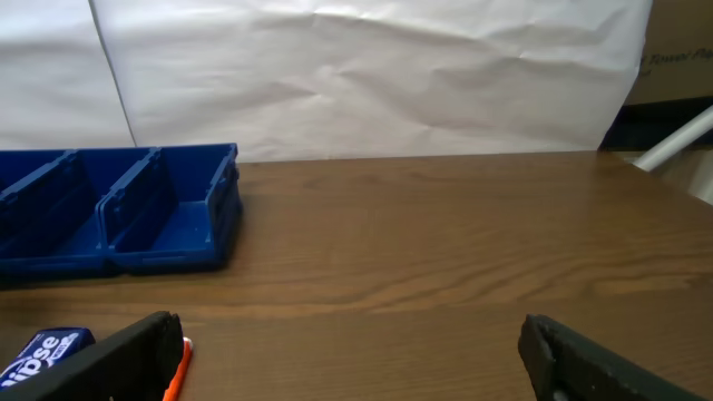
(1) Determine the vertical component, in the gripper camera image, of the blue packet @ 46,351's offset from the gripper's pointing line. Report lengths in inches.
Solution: 5 inches down
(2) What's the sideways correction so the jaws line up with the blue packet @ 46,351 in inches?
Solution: 9 inches to the left
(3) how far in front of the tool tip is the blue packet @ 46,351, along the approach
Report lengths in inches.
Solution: Approximately 4 inches
